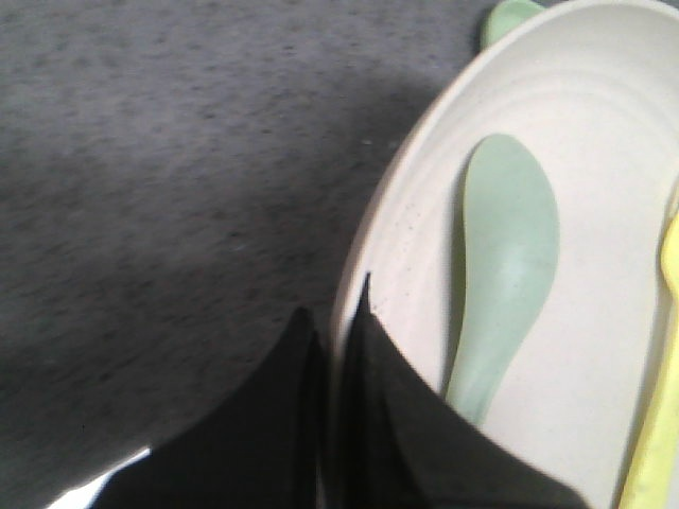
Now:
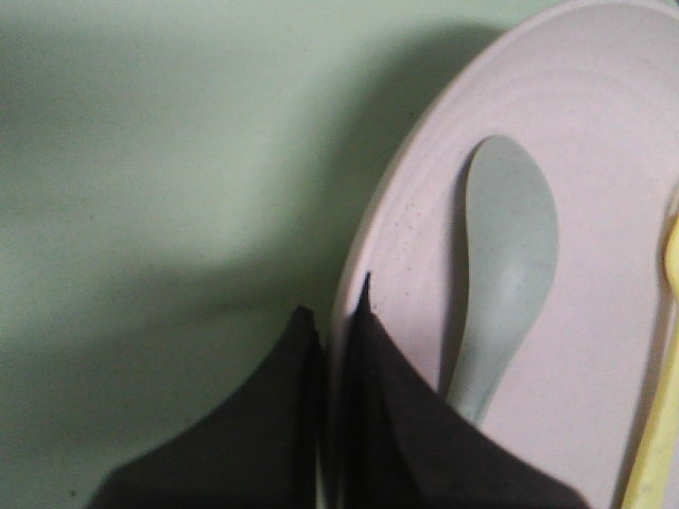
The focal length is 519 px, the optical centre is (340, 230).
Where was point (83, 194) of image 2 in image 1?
hidden
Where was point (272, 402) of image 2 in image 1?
on the gripper
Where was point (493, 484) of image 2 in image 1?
on the gripper
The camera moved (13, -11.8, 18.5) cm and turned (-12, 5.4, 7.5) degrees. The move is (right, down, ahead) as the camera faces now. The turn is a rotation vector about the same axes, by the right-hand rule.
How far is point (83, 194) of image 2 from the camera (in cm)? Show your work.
Match in image 1: hidden, so can't triangulate
Depth by eye ~ 12.5 cm
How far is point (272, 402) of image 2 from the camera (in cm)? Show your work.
Match in image 1: it moves with the camera, so can't triangulate
Depth by eye ~ 8.0 cm
